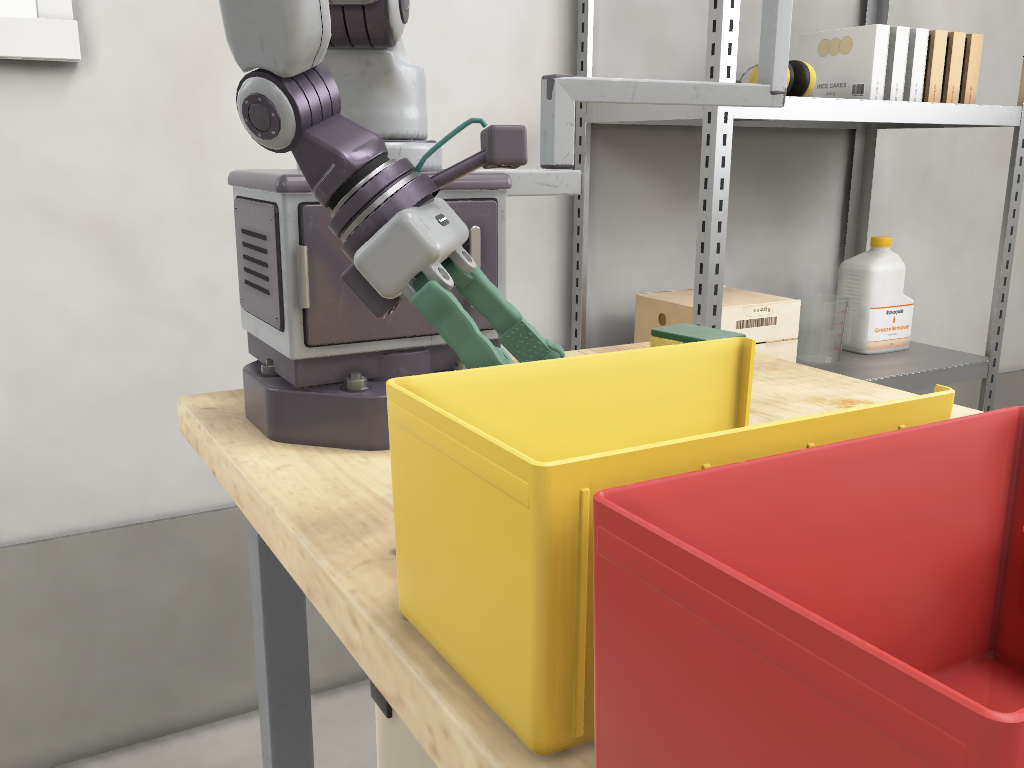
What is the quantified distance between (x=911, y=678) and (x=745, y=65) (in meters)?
2.252

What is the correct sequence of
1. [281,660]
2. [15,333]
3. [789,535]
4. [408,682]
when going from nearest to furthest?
1. [789,535]
2. [408,682]
3. [281,660]
4. [15,333]

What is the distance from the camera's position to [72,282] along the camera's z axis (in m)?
1.633

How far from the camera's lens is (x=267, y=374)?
2.640 ft

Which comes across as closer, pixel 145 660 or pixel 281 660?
pixel 281 660

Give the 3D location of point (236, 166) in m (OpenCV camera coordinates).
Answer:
(-0.502, -0.396, 1.726)

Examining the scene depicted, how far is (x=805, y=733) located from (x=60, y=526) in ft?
5.665

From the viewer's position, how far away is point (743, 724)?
26.0cm

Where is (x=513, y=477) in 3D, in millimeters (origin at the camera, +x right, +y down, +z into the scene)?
(1, 35, 358)

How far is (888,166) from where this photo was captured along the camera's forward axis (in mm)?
2563

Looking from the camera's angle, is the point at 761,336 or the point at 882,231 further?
the point at 882,231

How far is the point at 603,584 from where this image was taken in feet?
1.026

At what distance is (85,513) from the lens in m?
1.726

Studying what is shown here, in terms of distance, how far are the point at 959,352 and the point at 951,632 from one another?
2053 mm

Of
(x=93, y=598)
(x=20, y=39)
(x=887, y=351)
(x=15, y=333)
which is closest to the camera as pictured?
(x=20, y=39)

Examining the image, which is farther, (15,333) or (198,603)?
(198,603)

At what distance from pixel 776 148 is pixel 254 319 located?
183.8 centimetres

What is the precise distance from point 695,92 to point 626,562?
0.774 meters

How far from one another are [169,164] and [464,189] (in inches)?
42.26

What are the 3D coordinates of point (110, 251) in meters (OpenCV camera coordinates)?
(-0.700, -0.231, 1.653)

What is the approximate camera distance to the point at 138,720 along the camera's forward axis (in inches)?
72.68

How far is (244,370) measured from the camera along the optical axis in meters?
0.832

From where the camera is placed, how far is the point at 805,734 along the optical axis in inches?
9.40
